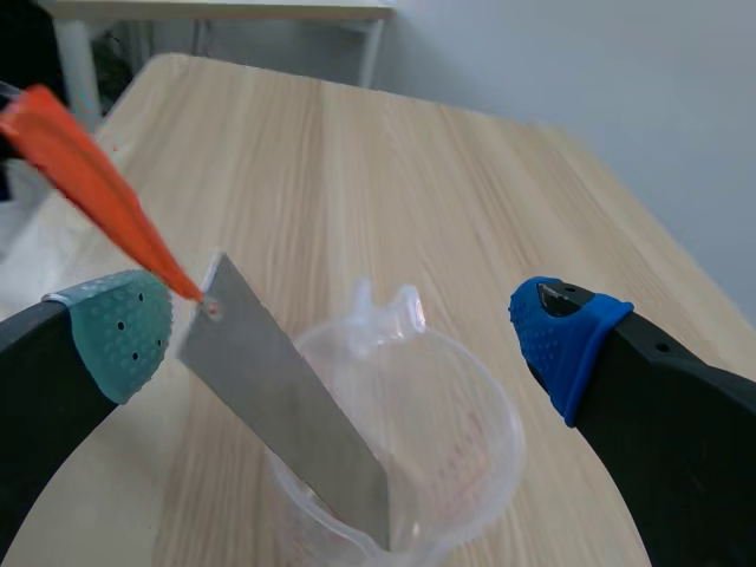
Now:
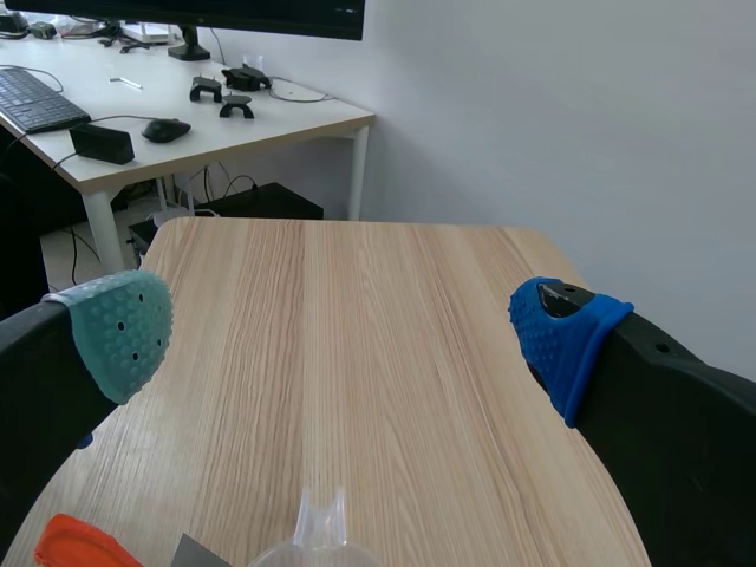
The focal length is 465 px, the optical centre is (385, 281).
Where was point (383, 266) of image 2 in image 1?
[410, 133]
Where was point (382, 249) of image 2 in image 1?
[408, 120]
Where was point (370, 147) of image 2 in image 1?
[381, 48]
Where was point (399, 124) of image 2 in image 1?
[419, 23]
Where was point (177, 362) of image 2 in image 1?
[176, 179]
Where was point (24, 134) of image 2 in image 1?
out of view
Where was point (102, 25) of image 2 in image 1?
out of view
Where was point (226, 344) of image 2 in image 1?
[234, 172]
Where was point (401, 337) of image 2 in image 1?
[434, 197]
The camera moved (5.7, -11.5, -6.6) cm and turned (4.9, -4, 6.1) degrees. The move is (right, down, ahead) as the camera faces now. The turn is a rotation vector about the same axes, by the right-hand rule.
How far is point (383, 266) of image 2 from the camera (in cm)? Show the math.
Same point in image 1: (410, 133)
Lens distortion: small
Without the rotation = (410, 133) rotated by (-4.9, 4, -6.1) degrees = (428, 172)
Shift in y = 172 − 266 = -94 px
Pixels from centre = 172 − 281 = -109 px
Depth = (focal length × move down − pixels from centre × move ahead) / shift = (465 × (-11.5) − (-109) × (-6.6)) / (-94) = (-5347.5 − 719.4) / (-94) = -6066.9 / (-94) = 64.5 cm
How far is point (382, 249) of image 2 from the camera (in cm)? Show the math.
Same point in image 1: (408, 120)
Lens distortion: small
Without the rotation = (408, 120) rotated by (-4.9, 4, -6.1) degrees = (425, 159)
Shift in y = 159 − 249 = -90 px
Pixels from centre = 159 − 281 = -122 px
Depth = (focal length × move down − pixels from centre × move ahead) / shift = (465 × (-11.5) − (-122) × (-6.6)) / (-90) = (-5347.5 − 805.2) / (-90) = -6152.7 / (-90) = 68.4 cm
